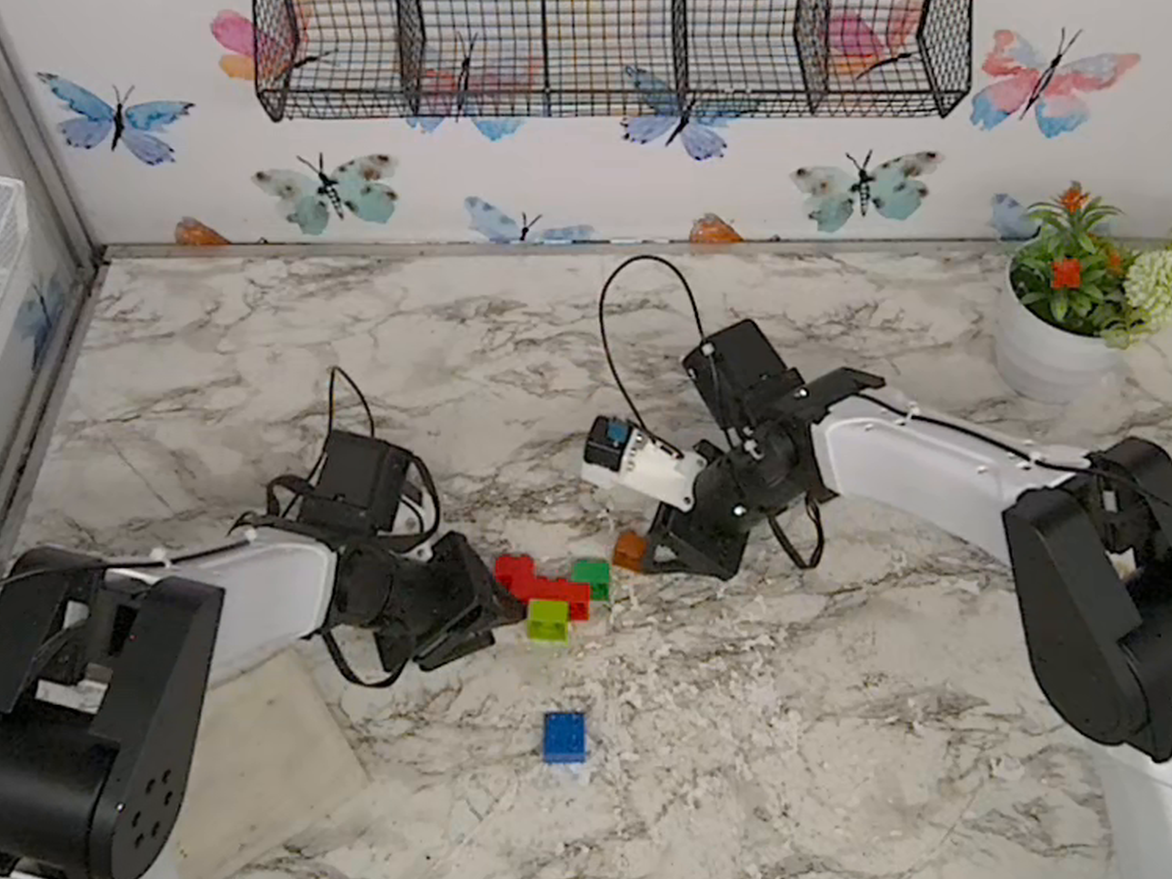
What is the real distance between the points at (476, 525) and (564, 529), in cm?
7.7
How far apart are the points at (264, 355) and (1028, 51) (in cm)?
77.8
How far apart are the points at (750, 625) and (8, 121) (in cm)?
81.7
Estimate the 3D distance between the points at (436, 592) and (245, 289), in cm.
48.9
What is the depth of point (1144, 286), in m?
0.988
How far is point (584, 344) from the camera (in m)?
1.167
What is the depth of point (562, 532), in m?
1.024
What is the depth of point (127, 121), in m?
1.152
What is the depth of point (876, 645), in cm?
95.7
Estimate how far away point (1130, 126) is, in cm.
115.4
